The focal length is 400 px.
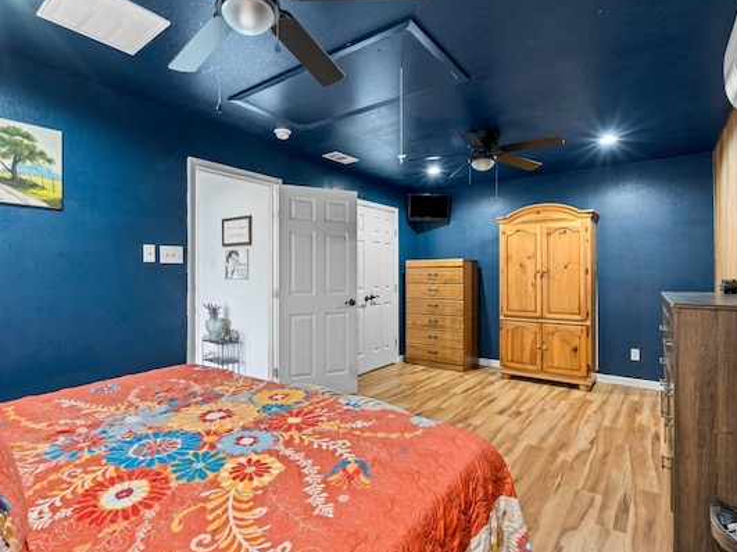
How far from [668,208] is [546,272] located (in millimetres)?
1364

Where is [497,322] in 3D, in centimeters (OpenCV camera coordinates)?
(168, 61, 531)

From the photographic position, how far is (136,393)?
1.71m

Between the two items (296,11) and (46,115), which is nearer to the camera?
(296,11)

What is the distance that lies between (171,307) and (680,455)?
10.1ft

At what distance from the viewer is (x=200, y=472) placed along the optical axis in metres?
1.04

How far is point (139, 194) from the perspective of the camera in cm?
274

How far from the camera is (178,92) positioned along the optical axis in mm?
2653

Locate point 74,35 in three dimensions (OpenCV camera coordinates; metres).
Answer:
(-1.50, -1.22, 2.01)

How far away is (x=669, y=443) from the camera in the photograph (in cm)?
216

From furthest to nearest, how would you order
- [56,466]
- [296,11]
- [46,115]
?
[46,115] → [296,11] → [56,466]

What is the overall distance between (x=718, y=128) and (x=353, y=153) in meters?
3.10

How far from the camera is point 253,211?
385cm

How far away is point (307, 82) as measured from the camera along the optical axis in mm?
2572

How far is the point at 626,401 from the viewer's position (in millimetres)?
3890

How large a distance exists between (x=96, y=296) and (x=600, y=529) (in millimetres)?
3104

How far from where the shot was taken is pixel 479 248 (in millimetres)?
5453

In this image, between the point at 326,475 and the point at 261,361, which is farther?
the point at 261,361

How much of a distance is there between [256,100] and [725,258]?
397 centimetres

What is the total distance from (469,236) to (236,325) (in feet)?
10.8

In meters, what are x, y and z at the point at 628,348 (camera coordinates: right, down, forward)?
(2.83, 0.80, 4.49)

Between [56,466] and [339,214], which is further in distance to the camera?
[339,214]

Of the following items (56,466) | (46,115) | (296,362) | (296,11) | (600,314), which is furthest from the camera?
(600,314)
